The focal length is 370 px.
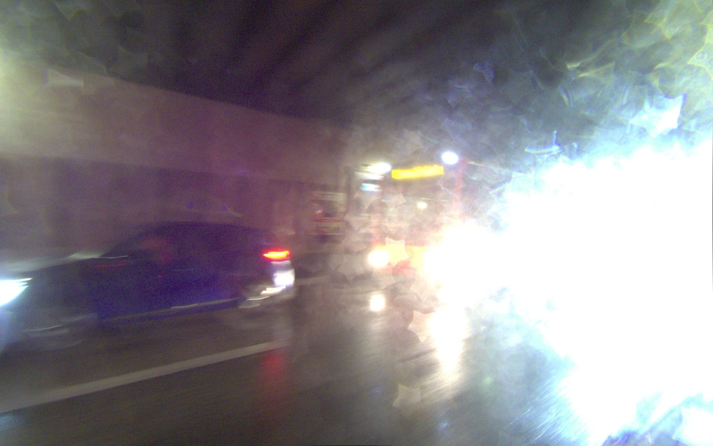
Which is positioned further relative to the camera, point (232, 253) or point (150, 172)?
point (150, 172)

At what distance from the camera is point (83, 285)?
427cm

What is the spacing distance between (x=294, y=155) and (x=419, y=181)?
5.32 m

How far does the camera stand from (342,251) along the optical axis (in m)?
13.6

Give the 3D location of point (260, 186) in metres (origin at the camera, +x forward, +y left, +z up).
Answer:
(11.63, 2.86, 0.98)

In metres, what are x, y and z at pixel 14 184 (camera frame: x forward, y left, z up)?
(8.09, 7.40, 0.71)

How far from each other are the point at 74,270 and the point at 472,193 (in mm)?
6742

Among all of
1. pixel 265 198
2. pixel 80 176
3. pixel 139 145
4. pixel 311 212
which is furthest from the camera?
pixel 311 212

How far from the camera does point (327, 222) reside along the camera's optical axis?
13.1 meters

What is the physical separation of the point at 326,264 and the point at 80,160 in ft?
21.5

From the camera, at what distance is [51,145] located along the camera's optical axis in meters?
8.44

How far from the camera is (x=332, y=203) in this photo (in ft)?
43.4

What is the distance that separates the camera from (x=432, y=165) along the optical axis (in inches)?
326

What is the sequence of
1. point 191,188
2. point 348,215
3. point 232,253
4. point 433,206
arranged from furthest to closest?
1. point 348,215
2. point 191,188
3. point 433,206
4. point 232,253

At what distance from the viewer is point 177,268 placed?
4.91m

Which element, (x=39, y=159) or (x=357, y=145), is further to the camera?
(x=357, y=145)

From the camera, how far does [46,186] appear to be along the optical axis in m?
8.42

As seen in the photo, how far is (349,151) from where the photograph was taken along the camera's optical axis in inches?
539

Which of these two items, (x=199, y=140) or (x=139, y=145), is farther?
(x=199, y=140)

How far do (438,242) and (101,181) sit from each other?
8181 mm

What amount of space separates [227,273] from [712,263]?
61.2ft

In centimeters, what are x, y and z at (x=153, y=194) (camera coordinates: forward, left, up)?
(975, 525, 61)

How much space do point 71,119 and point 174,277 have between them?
20.8ft
